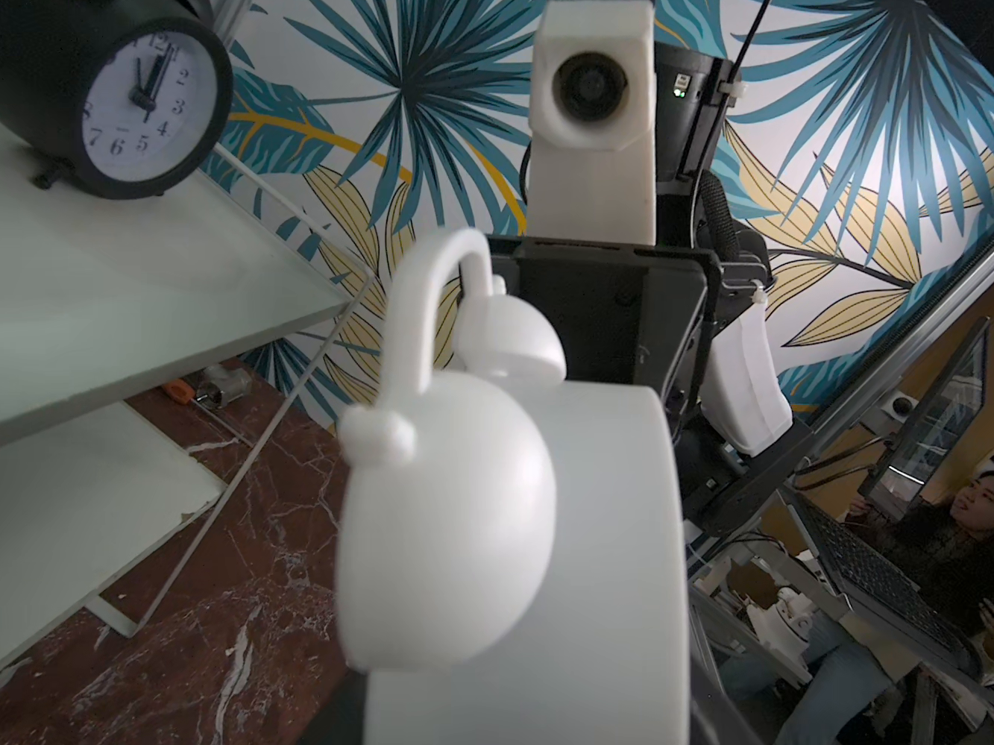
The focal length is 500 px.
**Teleop check — nudging the hand 10 cm forward, would it still be short of the black clock?**
Yes.

**Tell me the horizontal and vertical moves to align the end effector with the black clock. Reply in plain English.**
16.4 cm to the left and 10.0 cm up in the gripper frame.

